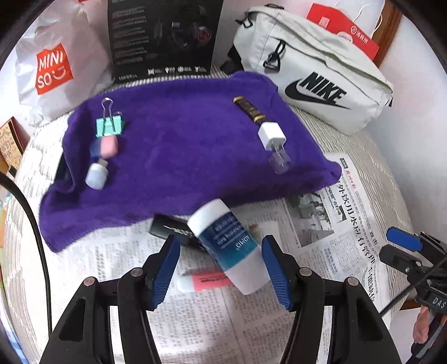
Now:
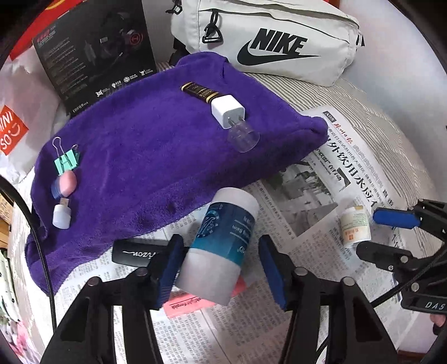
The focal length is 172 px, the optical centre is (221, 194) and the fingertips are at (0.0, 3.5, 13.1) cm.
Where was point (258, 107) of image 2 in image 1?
[293, 139]
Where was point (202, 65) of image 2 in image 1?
[255, 86]
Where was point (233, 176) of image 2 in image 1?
[266, 190]
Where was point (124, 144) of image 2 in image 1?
[176, 131]
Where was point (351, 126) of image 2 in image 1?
[358, 175]
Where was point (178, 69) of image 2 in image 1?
[234, 81]
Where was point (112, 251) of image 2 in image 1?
[151, 223]
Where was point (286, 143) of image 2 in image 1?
[310, 177]
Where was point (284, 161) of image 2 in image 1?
[305, 189]
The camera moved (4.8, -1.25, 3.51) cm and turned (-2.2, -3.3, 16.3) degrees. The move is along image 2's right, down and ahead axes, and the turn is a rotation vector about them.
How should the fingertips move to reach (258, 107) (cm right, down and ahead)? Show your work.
Same point in image 1: (293, 139)
Lens distortion: too large to triangulate
Depth by eye ~ 18.4 cm
Right of the camera ~ 4.5 cm
Down from the camera ~ -10.5 cm
From the fingertips = (right, down, depth) - fingertips = (4.5, -10.5, 18.4) - (0.0, 3.5, 13.1) = (4.5, -14.0, 5.3) cm
Would the fingertips close on that exact spot? no
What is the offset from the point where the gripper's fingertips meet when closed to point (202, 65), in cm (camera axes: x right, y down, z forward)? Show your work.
Same point in image 1: (255, 86)
Lens distortion: too large to triangulate
Depth by eye ~ 21.3 cm
Right of the camera ~ -3.0 cm
Down from the camera ~ -20.3 cm
From the fingertips = (right, down, depth) - fingertips = (-3.0, -20.3, 21.3) - (0.0, 3.5, 13.1) = (-3.0, -23.8, 8.2) cm
Would the fingertips close on that exact spot? no
